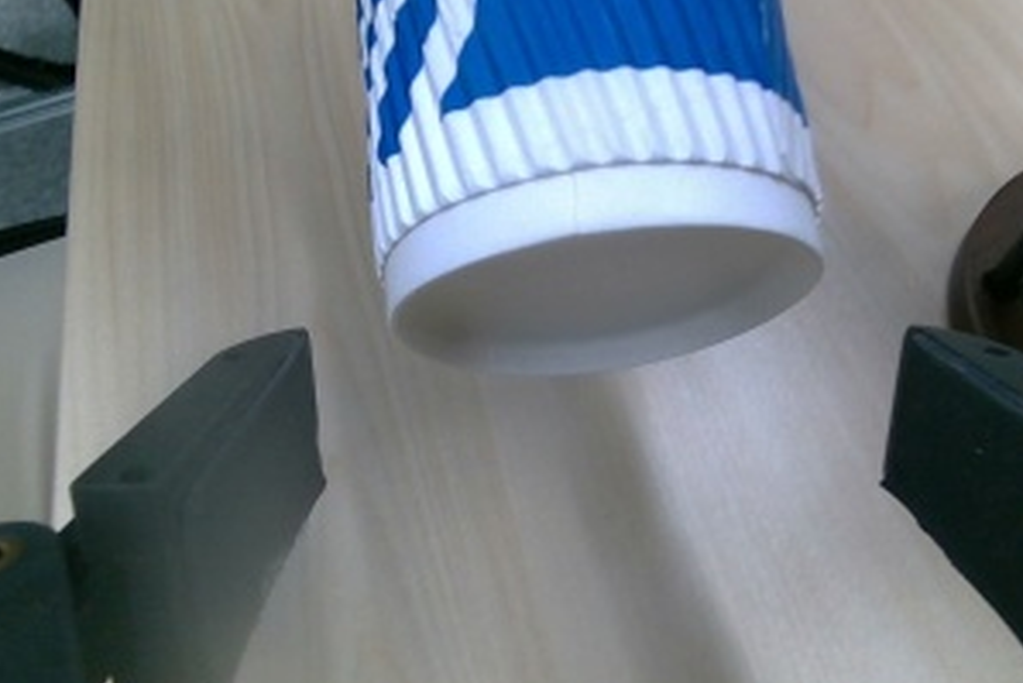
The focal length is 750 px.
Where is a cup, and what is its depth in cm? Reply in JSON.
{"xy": [592, 180], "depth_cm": 7.3}
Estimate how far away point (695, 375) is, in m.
0.18
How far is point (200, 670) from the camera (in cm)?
6.8
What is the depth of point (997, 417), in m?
0.08
